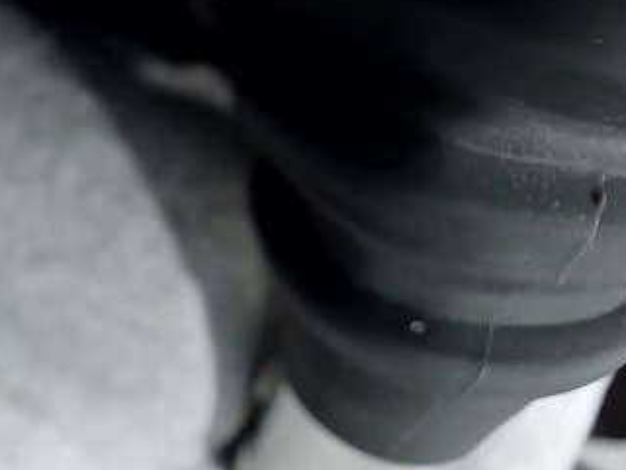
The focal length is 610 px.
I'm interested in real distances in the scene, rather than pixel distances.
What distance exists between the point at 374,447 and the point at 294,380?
1.9 cm

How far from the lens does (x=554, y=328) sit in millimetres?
103

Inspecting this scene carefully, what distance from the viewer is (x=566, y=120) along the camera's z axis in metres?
0.088

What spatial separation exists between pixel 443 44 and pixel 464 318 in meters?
0.040

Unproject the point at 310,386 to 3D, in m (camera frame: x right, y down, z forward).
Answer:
(0.000, 0.028, 0.111)

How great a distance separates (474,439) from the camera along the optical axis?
0.113 meters

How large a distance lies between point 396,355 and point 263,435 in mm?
37

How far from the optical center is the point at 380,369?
0.101m

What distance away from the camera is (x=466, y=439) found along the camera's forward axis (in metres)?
0.112

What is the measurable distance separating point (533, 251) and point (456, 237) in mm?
11

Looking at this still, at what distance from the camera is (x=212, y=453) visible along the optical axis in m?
0.117

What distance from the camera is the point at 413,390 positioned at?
4.05 inches

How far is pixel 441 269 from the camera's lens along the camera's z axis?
94 millimetres

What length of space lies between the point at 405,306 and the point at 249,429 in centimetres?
4.6

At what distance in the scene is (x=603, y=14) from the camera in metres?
0.095

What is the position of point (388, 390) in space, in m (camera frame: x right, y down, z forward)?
(0.013, 0.027, 0.105)

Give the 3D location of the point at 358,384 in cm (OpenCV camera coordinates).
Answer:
(0.8, 2.6, 10.7)
